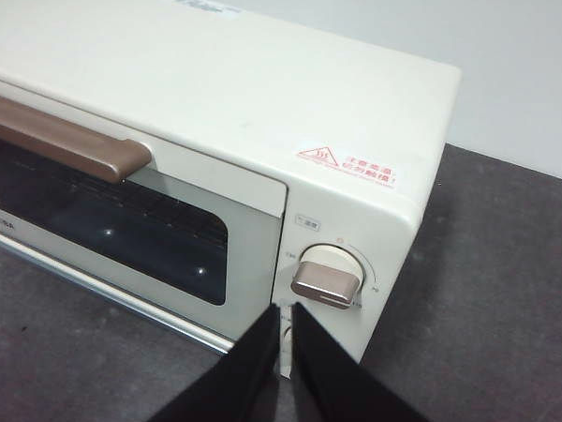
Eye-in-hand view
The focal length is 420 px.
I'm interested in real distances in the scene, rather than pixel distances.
Distance between the spot at (x=280, y=58) and the spot at (x=522, y=6) please -> Approximately 38.8 centimetres.
Tell me the distance from the viewpoint to the spot at (x=445, y=407). -> Approximately 33.7 centimetres.
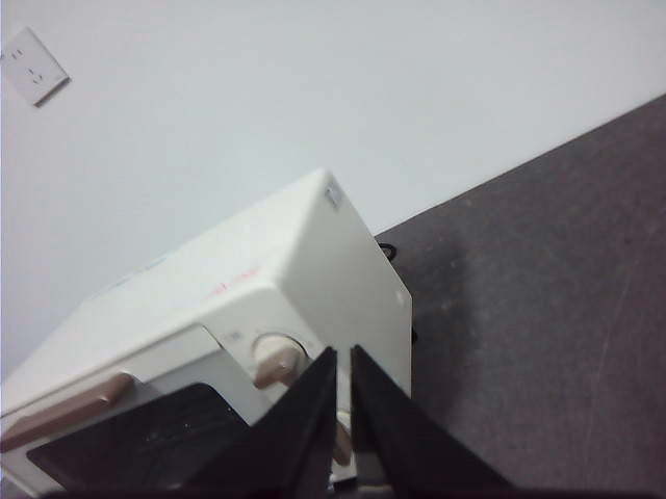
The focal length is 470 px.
Distance between the spot at (x=151, y=185) and the spot at (x=495, y=222) please -> Approximately 55.7 centimetres.
Tell me the distance from the viewpoint to the spot at (x=396, y=484). -> Approximately 6.7 centimetres.
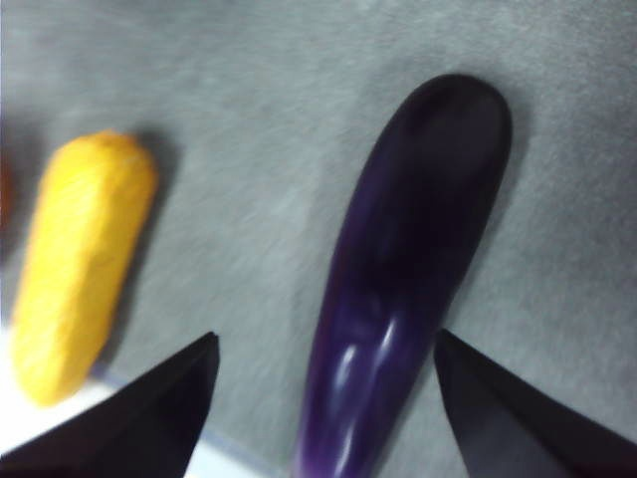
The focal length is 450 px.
Distance between the spot at (x=254, y=457) and the spot at (x=339, y=291) please -> Approximately 10.7 centimetres.
Tell me the distance from the viewpoint to the spot at (x=190, y=282). -> Approximately 22.7 centimetres.
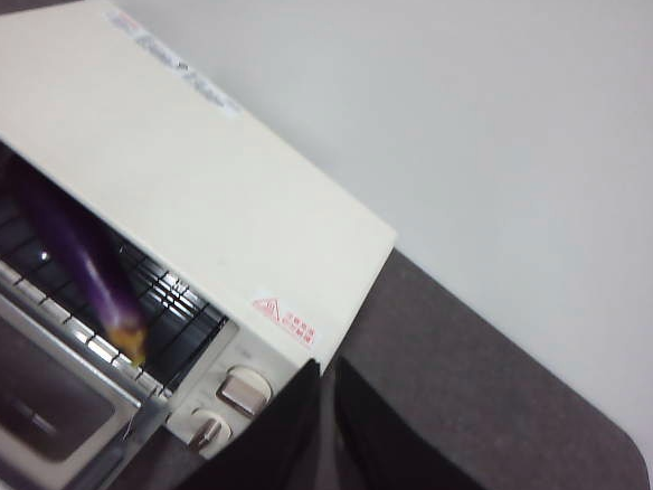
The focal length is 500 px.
Distance between the spot at (x=509, y=201) and the spot at (x=596, y=298) please -> Approximately 19.4 centimetres.
Tell me the distance from the viewpoint to the spot at (x=509, y=201). -> Approximately 71.1 centimetres.
